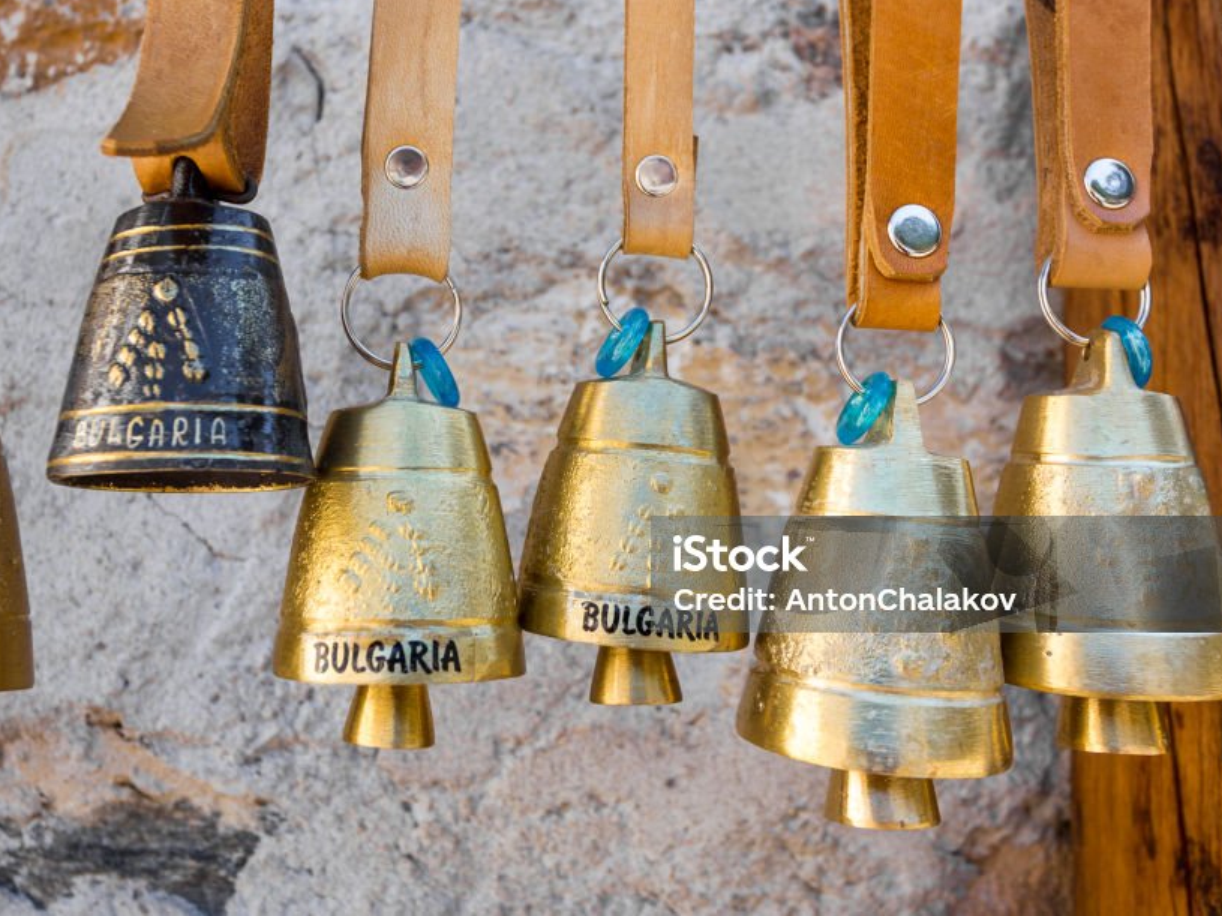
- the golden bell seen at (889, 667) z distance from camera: 407 millimeters.
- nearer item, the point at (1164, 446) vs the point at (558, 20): The point at (1164, 446).
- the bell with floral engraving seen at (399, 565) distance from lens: 414 millimeters.
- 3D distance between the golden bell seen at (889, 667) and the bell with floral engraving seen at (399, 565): 97 millimeters.
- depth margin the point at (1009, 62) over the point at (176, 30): 152 millimeters.
